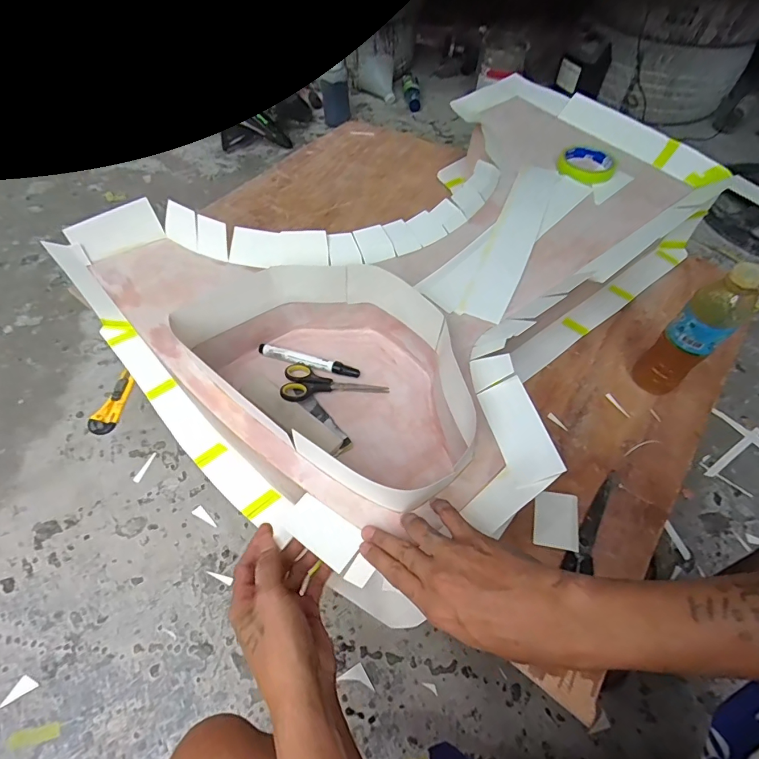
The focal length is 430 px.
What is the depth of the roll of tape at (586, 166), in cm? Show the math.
Edges: (559, 156), (613, 174)
True span across the view ~ 9.6 cm
Span in the image = sqrt((613 - 559)**2 + (174 - 156)**2) = 57 px
Distance from the camera = focal length * true span / span in the image = 430 * 9.6 / 57 = 72.4 cm
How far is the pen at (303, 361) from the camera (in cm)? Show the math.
Edges: (258, 348), (360, 373)
True span across the view ~ 14.4 cm
Span in the image = sqrt((360 - 258)**2 + (373 - 348)**2) = 105 px
Distance from the camera = focal length * true span / span in the image = 430 * 14.4 / 105 = 59.0 cm
